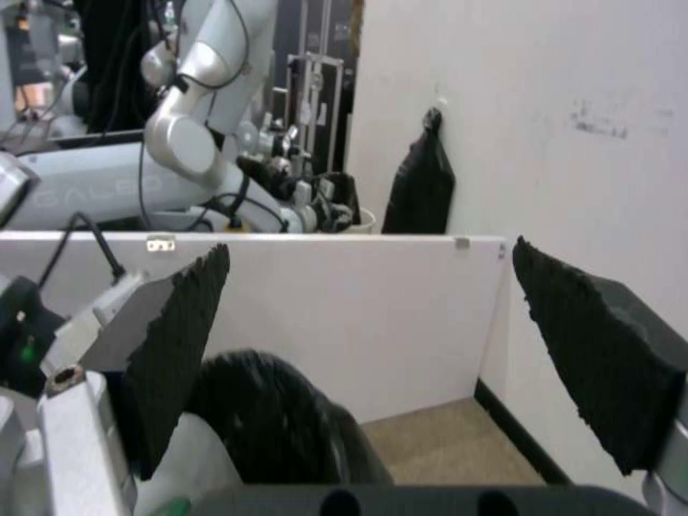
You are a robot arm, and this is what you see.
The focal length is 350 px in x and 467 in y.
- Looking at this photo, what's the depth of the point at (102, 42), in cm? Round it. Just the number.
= 162
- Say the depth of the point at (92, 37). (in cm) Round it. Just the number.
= 161
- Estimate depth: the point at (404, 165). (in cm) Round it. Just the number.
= 134
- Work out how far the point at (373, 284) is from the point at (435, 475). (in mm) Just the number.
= 383
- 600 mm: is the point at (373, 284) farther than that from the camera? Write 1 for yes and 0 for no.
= 1
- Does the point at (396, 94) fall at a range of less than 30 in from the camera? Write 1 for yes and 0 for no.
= 0
